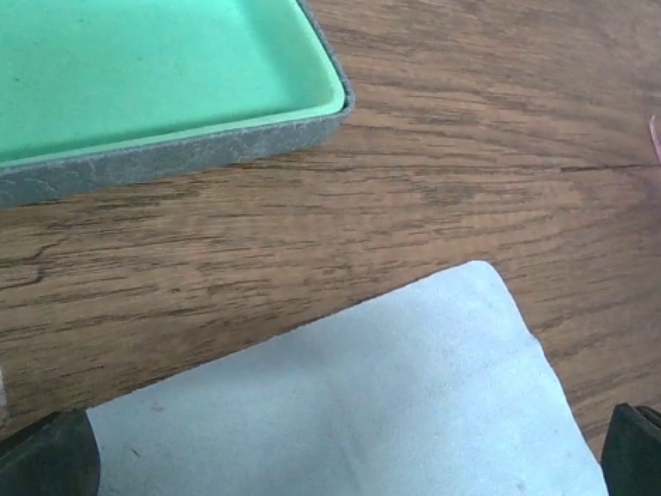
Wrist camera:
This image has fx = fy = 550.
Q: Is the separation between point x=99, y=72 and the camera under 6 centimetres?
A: No.
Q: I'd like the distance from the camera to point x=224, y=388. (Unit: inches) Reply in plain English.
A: The range from the camera to point x=224, y=388 is 4.6 inches.
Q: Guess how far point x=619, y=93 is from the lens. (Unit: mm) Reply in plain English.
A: The camera is separated from point x=619, y=93 by 252 millimetres.
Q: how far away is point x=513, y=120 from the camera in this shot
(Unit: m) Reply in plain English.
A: In this image, the depth of point x=513, y=120 is roughly 0.204 metres.
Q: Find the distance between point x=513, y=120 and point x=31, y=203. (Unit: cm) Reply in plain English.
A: A straight line from point x=513, y=120 to point x=31, y=203 would be 16.3 centimetres long.
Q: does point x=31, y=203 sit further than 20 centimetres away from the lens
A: No.
